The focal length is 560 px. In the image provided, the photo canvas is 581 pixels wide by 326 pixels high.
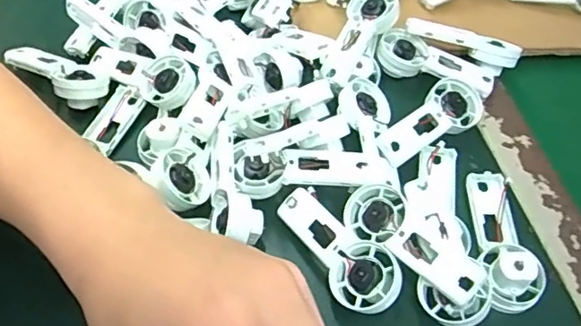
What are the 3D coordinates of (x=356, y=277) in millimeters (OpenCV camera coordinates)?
(38, 65, 320)

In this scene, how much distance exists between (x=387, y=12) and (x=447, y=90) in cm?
7.8

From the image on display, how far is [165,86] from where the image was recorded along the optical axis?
0.41 m

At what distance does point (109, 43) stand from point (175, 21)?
55mm

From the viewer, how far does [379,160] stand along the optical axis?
38.0cm

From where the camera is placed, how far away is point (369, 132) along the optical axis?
391 millimetres

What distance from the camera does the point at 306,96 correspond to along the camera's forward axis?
400 millimetres

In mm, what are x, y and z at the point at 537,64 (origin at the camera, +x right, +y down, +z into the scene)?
(215, -86, 490)

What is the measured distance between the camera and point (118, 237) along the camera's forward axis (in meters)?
0.22

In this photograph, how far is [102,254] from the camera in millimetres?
217

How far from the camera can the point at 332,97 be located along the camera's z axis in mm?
411

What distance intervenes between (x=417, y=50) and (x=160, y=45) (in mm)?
201

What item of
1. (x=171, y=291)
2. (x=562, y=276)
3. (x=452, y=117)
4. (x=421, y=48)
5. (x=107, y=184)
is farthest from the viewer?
(x=421, y=48)

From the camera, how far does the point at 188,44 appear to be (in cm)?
45.4

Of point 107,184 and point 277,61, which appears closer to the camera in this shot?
point 107,184

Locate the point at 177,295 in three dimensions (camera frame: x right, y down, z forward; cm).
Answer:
(-3.8, 4.4, 18.6)

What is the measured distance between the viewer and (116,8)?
1.572 ft

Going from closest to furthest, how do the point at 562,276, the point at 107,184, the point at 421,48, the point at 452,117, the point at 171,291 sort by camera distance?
1. the point at 171,291
2. the point at 107,184
3. the point at 562,276
4. the point at 452,117
5. the point at 421,48

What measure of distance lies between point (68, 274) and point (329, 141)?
7.89 inches

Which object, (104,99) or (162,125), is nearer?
(162,125)

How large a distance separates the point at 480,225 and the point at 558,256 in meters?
0.05

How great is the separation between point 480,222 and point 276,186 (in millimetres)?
135
